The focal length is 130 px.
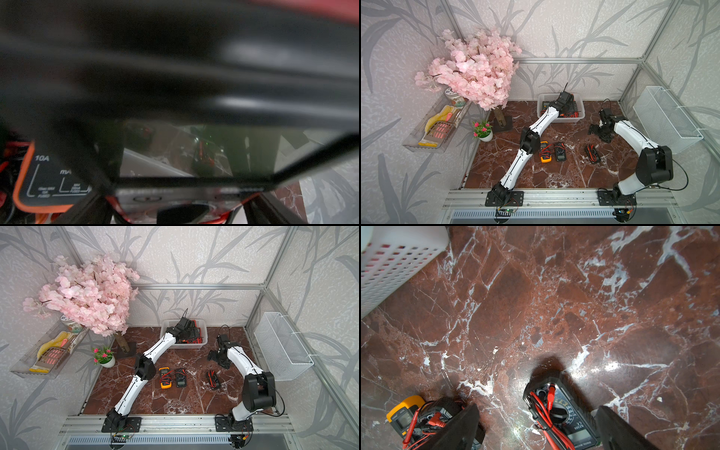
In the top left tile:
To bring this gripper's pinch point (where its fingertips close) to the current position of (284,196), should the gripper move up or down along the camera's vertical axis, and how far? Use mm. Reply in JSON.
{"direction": "down", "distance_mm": 167}

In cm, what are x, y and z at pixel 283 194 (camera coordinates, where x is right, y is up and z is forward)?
(28.7, -21.1, 34.2)

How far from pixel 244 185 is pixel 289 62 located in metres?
0.053

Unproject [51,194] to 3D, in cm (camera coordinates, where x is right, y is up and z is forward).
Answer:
(-9.5, -5.9, 9.5)

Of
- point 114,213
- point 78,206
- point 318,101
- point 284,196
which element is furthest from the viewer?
point 284,196

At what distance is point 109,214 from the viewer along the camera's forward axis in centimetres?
8.5

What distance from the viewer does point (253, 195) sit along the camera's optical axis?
0.068m

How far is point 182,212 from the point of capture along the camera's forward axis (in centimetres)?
7.4

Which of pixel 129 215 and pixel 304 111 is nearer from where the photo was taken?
pixel 304 111

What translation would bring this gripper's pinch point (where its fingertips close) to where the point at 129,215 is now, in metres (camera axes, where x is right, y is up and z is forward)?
(-0.031, -0.011, -0.016)

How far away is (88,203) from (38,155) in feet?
0.218

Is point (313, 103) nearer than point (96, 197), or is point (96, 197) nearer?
point (313, 103)

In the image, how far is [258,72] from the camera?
0.039 metres

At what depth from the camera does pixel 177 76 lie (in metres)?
0.039

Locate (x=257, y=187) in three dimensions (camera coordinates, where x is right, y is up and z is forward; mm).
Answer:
(39, -35, 62)

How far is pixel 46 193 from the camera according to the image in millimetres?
93

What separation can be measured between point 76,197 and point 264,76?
0.146 metres

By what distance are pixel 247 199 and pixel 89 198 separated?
0.296 ft

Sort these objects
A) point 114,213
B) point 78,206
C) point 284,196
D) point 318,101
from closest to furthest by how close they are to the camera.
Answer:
point 318,101 → point 78,206 → point 114,213 → point 284,196

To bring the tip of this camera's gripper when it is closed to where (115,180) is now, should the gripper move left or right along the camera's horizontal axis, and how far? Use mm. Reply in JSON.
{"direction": "left", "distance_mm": 29}

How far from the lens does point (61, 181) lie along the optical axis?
0.098 m

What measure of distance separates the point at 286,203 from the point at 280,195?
3.2cm

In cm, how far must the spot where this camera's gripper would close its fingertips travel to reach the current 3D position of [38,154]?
10.9

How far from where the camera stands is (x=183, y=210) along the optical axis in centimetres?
7.4

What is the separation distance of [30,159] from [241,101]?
0.475ft

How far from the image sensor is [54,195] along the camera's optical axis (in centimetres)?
9.5

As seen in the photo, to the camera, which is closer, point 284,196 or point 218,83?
point 218,83
